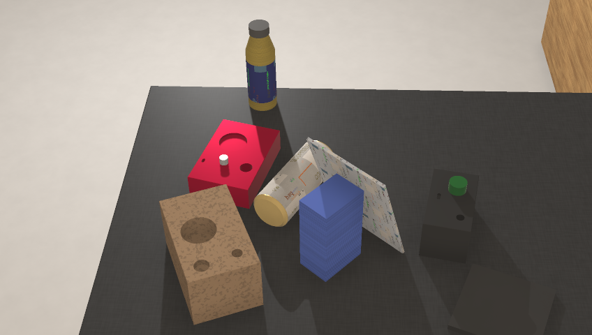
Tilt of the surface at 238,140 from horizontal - 0°
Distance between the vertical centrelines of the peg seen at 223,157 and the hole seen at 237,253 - 20.7 cm
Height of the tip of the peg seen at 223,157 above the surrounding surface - 1.0 cm
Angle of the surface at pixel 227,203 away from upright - 90°
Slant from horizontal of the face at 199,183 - 89°
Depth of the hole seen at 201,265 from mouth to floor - 0.8 cm
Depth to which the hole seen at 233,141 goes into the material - 0.4 cm
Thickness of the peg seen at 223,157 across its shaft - 1.2 cm
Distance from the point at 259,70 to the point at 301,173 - 20.8 cm
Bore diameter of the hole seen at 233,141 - 4.0 cm
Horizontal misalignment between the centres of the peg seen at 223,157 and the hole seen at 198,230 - 16.8 cm
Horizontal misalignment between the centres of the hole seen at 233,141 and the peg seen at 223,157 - 4.4 cm
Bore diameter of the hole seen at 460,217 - 1.0 cm
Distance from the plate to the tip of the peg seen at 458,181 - 1.4 cm
